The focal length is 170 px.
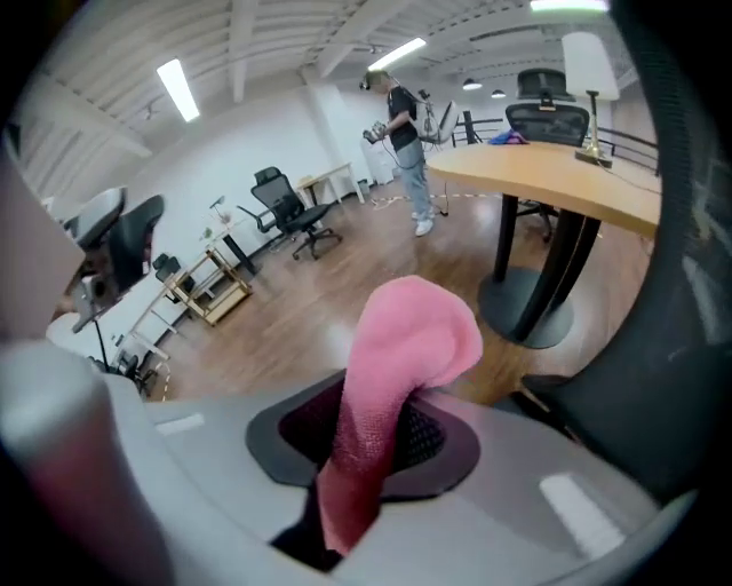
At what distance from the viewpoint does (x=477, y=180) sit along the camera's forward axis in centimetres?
25.8

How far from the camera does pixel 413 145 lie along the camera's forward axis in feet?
3.768

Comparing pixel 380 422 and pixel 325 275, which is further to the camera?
pixel 325 275

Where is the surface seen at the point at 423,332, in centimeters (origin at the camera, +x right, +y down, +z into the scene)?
(2.9, 2.3, 8.4)

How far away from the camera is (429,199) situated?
144.1cm

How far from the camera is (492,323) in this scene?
29.10 inches

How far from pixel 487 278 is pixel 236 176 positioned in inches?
146.93

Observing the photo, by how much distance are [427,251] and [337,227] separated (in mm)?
1522

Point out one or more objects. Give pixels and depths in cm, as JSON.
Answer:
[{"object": "pink cloth", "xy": [403, 342], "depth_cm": 8.2}]

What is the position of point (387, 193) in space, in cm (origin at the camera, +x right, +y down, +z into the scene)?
(37.9, -168.1, 285.7)

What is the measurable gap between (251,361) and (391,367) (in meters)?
1.469

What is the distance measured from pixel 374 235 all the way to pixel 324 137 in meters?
2.795

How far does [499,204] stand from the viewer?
1483 mm

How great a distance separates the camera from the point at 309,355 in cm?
100.1

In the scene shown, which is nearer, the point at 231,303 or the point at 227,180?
the point at 231,303

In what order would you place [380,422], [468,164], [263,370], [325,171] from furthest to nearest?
[325,171] → [263,370] → [468,164] → [380,422]

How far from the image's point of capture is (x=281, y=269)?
2.066m

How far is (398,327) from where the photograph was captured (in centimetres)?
8.4
